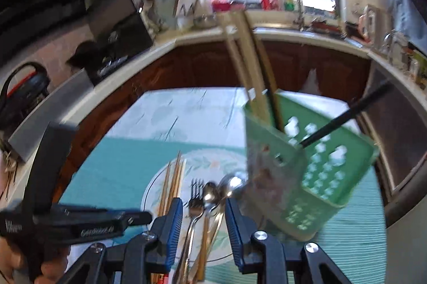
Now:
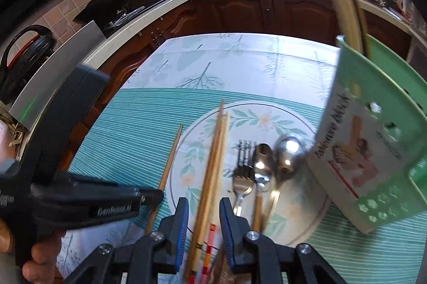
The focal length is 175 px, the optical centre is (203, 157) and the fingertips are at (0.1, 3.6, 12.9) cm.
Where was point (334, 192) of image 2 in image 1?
[266, 211]
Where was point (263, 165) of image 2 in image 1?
[210, 197]
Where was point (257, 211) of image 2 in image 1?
[205, 230]
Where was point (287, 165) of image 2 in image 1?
[230, 195]
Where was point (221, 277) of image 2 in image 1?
[183, 279]
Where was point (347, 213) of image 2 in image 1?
[280, 226]
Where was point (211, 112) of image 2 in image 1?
[175, 160]
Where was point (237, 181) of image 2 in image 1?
[192, 209]
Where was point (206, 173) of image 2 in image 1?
[167, 206]
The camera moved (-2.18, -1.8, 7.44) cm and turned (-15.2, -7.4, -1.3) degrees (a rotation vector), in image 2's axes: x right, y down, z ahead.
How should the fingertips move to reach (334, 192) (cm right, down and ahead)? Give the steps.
Same point in image 1: (266, 211)
Lens distortion: too large to triangulate
Estimated depth ~ 13.6 cm
Right of the camera ~ 13.2 cm
Down from the camera ~ 3.5 cm
Offset = (right, down, depth) - fingertips = (13.2, 3.5, 13.6) - (0.1, 3.6, 12.9) = (13.1, -0.1, 0.7) cm
Would closing now pinch that exact spot? no
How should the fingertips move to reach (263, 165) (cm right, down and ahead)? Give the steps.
Same point in image 1: (210, 197)
Lens distortion: too large to triangulate
Estimated depth ~ 17.8 cm
Right of the camera ~ 6.4 cm
Down from the camera ~ 0.8 cm
Offset = (right, down, depth) - fingertips = (6.4, 0.8, 17.8) - (0.1, 3.6, 12.9) = (6.3, -2.8, 4.9) cm
Would closing now pinch that exact spot? no
